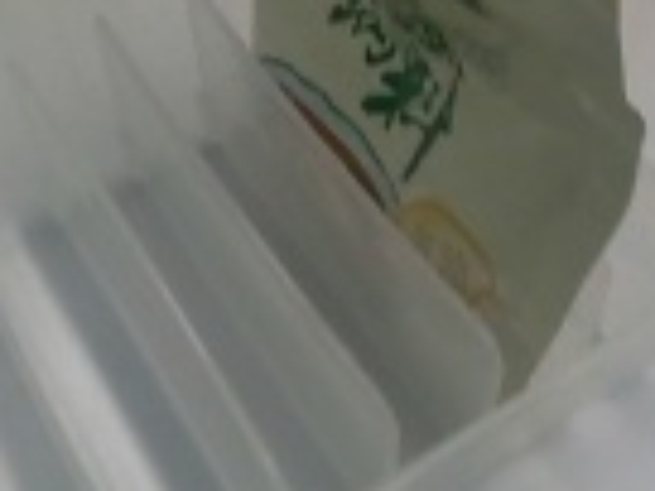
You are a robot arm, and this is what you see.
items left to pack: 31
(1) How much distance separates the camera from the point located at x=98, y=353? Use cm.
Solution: 26.6 cm
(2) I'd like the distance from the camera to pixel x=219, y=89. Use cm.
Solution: 27.4 cm
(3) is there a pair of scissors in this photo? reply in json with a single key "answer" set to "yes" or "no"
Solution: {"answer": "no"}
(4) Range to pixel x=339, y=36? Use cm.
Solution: 22.1 cm
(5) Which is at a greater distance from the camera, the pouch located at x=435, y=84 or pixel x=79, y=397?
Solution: Pixel x=79, y=397
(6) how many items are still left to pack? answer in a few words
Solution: 31 items
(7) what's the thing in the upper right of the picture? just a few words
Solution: a greenish packet
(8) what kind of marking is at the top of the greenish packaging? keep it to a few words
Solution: dark green brush-style writing
